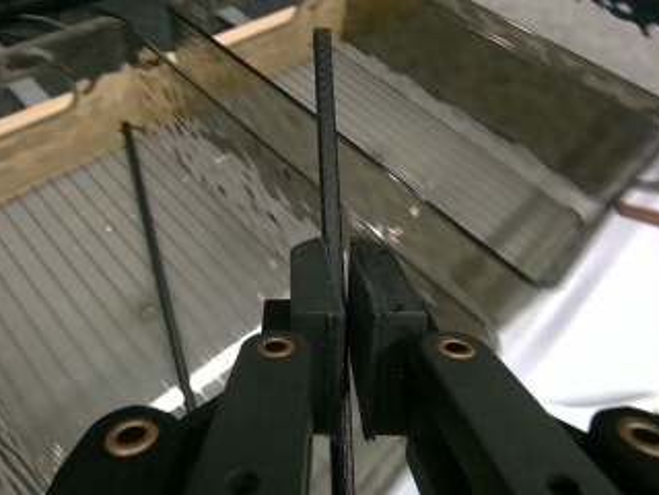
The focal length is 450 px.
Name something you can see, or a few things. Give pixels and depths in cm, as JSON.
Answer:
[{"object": "chopstick", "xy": [330, 155], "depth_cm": 12.3}]

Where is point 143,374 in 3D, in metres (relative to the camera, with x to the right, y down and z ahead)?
(-0.090, 0.061, 0.209)

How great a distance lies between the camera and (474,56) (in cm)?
32.2

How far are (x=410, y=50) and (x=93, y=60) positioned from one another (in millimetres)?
228

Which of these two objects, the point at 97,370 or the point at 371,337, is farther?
the point at 97,370

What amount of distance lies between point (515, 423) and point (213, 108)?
0.674 ft

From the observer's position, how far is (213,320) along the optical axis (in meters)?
0.23

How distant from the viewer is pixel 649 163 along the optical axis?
246 millimetres

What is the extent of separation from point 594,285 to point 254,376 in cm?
28.4

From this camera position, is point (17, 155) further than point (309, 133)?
Yes

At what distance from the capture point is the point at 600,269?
29.6 cm

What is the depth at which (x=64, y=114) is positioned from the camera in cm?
25.6

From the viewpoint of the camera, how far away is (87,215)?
0.830 ft

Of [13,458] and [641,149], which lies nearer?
[13,458]

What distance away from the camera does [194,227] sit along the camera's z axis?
260mm

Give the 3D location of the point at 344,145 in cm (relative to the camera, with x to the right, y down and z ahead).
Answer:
(0.7, -4.8, 21.2)

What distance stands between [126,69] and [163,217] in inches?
3.74

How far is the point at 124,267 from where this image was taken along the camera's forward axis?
0.24 meters
